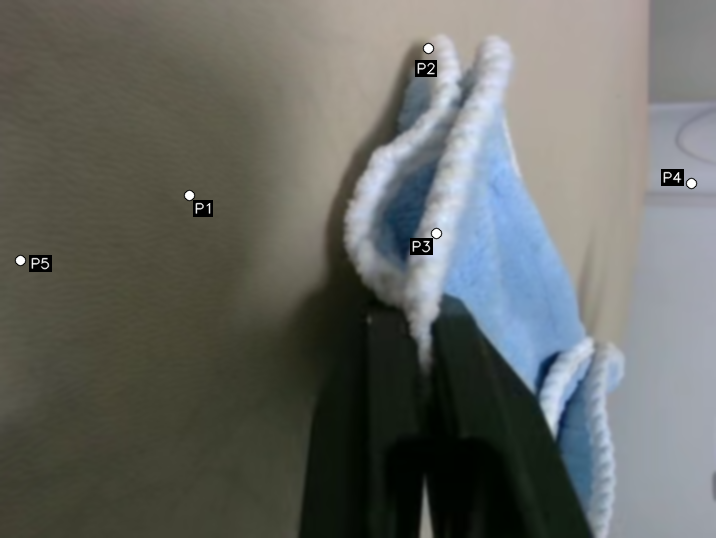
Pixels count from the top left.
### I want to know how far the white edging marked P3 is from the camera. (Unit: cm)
7.8 cm

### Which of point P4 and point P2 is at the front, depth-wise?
point P2

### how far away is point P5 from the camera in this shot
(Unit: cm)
5.4 cm

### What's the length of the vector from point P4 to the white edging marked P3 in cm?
100.5 cm

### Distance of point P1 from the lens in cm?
6.7 cm

